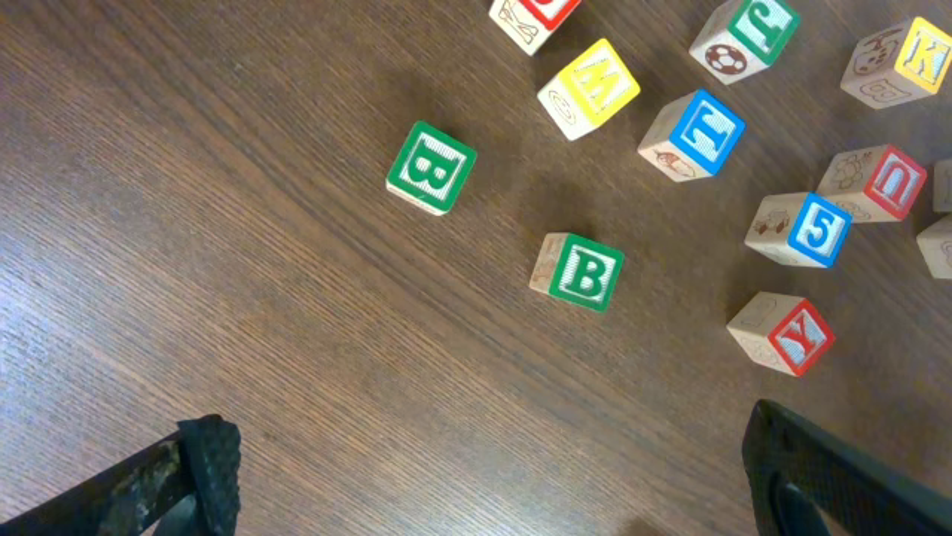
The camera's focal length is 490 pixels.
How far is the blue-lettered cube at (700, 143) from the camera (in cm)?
24.2
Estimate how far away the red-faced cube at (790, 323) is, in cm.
25.4
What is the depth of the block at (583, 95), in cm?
21.7
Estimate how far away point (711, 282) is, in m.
0.27
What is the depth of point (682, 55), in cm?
25.4
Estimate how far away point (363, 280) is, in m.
0.23
